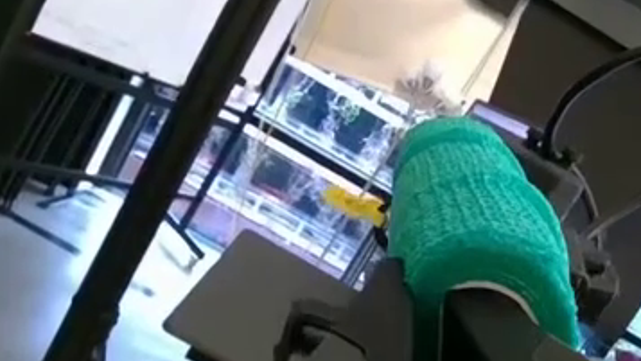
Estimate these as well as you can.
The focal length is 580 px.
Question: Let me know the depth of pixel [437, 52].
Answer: about 10.8 feet

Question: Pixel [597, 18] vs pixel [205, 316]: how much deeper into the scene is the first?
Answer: about 6.8 feet

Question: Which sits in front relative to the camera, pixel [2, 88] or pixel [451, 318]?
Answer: pixel [451, 318]

